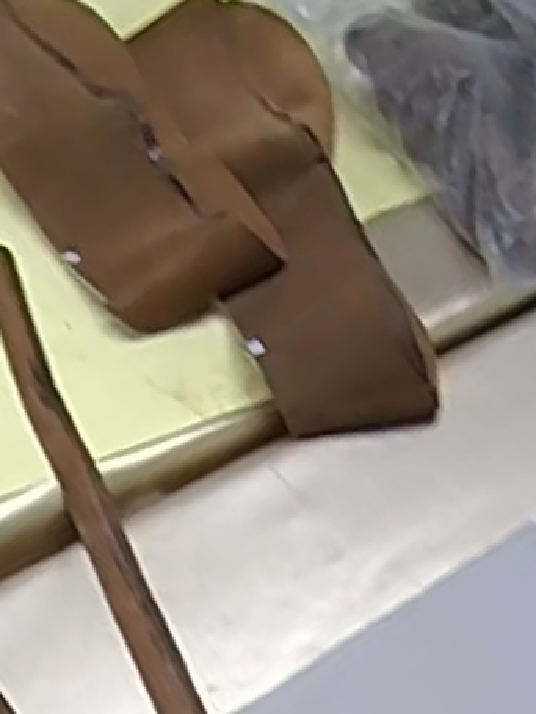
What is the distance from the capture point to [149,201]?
2.084ft

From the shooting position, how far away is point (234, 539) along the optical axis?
0.518 meters

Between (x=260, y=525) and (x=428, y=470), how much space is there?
82mm

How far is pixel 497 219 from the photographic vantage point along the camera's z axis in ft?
1.979

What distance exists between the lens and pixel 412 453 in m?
0.556

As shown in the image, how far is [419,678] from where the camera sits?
478 millimetres

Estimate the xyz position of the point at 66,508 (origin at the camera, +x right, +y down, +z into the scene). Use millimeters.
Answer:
(-86, 65, 520)

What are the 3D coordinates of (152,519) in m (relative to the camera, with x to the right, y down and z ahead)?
(-0.050, 0.071, 0.530)

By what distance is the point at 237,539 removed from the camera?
0.519m

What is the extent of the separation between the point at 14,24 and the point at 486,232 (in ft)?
1.055

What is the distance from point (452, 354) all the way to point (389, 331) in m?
0.067

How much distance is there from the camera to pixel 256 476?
54.0cm

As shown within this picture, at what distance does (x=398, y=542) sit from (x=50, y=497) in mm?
150

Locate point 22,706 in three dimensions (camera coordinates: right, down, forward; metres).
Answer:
(-0.094, 0.134, 0.461)

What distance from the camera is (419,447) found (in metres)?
0.559

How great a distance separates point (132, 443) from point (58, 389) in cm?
4.7

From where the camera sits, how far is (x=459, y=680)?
480 mm

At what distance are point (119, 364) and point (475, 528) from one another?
18.0 cm
